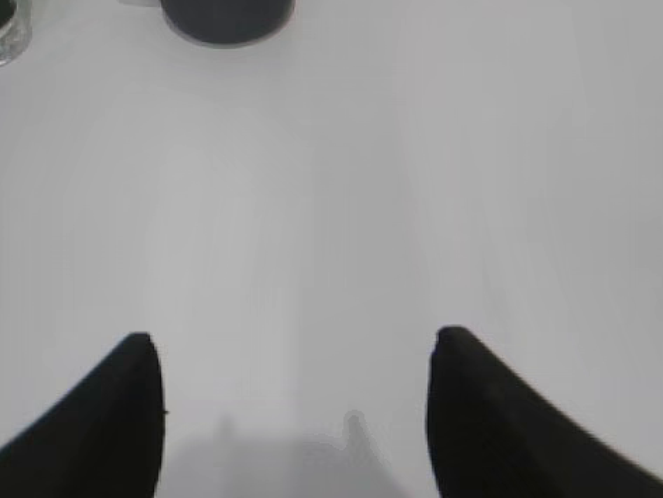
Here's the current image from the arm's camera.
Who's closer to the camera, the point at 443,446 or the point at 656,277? The point at 443,446, it seems.
